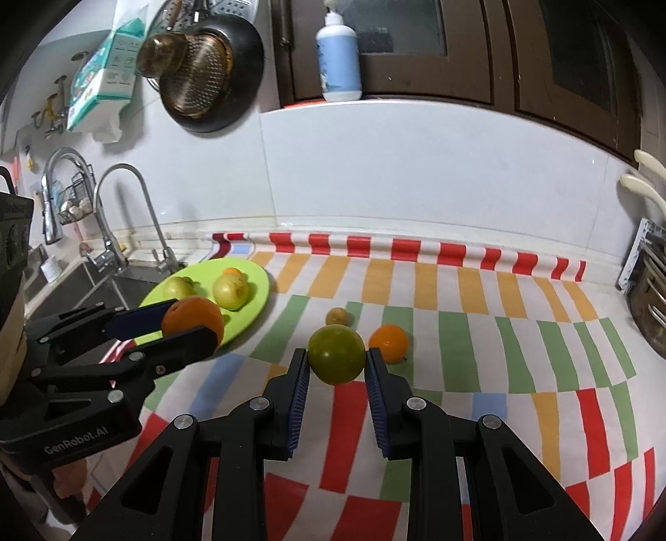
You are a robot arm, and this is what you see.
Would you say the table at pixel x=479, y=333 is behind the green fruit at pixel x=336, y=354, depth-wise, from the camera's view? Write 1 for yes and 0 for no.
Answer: 1
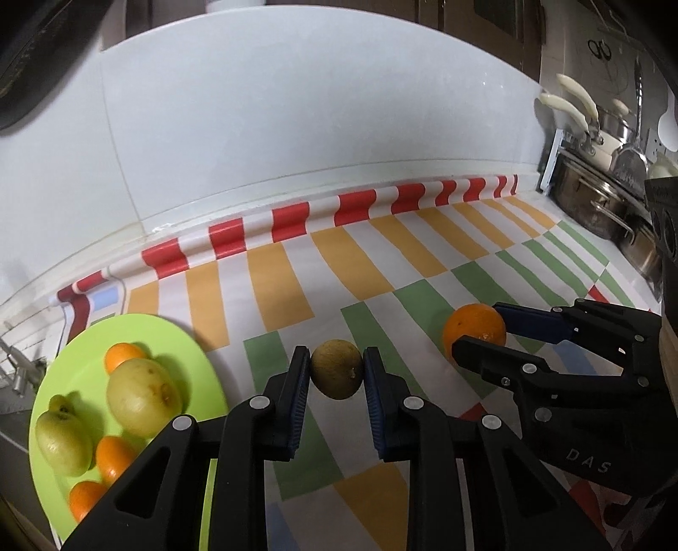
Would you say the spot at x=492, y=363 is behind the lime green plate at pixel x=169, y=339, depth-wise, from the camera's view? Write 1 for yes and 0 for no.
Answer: 0
